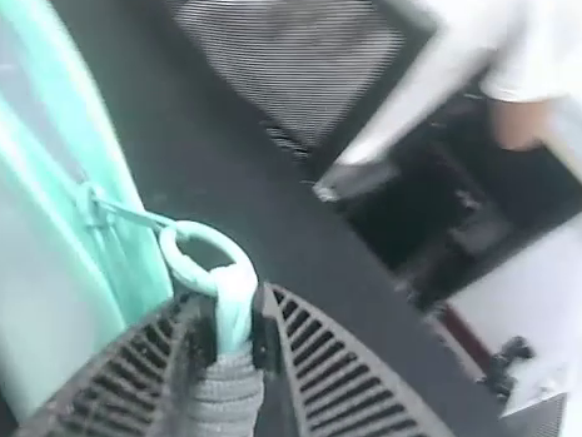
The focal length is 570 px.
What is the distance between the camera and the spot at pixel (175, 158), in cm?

Approximately 48.4 centimetres.

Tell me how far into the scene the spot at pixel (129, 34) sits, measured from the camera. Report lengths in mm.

Approximately 561 millimetres.

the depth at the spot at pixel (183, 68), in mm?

Approximately 577 millimetres.

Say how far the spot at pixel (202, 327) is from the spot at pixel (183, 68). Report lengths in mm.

Approximately 507 millimetres.

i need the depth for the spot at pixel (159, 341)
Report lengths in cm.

Approximately 10.3 centimetres.

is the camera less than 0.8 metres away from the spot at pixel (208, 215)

Yes.

